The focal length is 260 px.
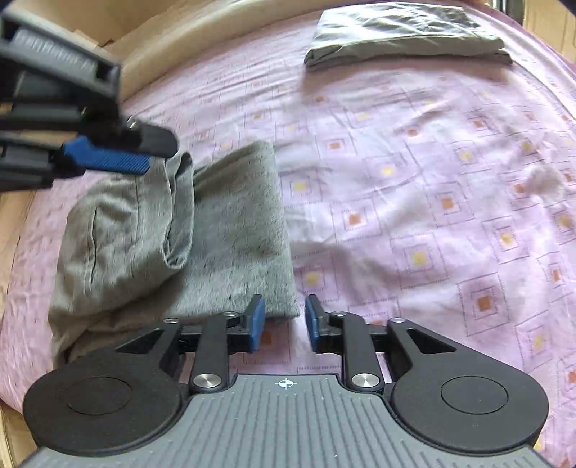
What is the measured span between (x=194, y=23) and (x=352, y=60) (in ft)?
1.686

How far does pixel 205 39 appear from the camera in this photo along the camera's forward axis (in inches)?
19.14

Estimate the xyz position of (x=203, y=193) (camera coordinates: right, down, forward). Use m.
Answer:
(-0.080, -0.047, 0.253)

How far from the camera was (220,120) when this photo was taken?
1.097 ft

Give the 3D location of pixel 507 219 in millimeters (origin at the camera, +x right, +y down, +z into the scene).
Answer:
(178, -18, 159)

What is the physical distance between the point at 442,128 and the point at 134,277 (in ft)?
1.029

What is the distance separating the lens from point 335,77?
11.76 inches

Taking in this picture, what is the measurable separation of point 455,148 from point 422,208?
0.258 ft

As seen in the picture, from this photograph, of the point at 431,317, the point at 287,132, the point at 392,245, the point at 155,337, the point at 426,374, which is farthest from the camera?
the point at 287,132

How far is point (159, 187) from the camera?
9.55 inches

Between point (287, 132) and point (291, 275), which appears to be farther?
point (287, 132)

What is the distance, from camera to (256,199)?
0.733 ft

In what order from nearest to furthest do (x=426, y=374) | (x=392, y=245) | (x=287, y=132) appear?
(x=426, y=374)
(x=392, y=245)
(x=287, y=132)

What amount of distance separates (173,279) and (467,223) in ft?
0.769

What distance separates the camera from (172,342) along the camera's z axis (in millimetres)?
75

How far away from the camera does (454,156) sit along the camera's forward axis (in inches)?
7.79

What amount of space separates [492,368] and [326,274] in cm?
14.6

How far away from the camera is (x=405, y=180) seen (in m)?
0.203

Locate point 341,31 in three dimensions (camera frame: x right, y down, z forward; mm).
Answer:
(87, -324, 312)

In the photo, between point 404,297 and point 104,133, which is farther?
point 404,297

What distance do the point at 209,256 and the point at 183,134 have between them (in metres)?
0.232

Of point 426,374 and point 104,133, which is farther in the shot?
point 104,133

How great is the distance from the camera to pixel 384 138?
23.1 centimetres
